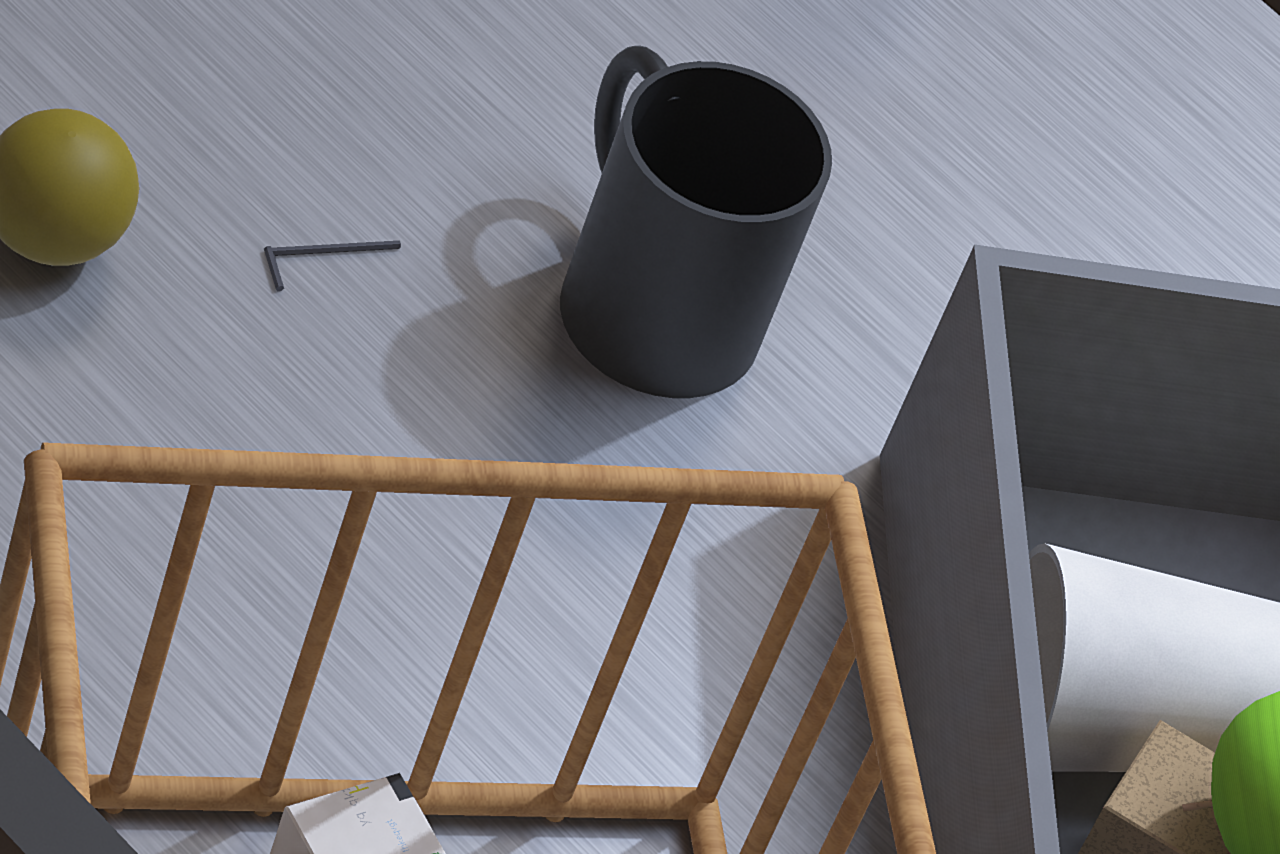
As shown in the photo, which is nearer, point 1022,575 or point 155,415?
point 1022,575

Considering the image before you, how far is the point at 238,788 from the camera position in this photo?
5.217 ft

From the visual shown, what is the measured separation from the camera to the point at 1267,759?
61.07 inches

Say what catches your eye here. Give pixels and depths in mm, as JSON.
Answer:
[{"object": "ball", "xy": [64, 187], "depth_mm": 1691}, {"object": "hex key", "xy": [320, 249], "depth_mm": 1766}]

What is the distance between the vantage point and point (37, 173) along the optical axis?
66.58 inches

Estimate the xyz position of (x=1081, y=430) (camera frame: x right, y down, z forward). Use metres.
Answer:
(0.162, 0.001, 1.752)

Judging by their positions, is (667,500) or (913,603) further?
(913,603)

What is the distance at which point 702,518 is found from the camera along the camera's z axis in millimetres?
1732

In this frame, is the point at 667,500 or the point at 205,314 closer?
the point at 667,500

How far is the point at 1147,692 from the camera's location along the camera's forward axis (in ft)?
5.388

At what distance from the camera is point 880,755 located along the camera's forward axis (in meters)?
1.446

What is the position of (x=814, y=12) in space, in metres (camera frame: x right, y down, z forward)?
(0.070, -0.167, 1.916)

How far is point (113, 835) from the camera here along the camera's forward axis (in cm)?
103.1

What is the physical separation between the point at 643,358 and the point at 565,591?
104 millimetres

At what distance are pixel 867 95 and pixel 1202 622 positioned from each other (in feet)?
1.076

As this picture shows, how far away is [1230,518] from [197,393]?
0.392 meters

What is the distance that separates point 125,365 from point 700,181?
0.231 m

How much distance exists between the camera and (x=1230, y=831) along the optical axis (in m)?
1.564
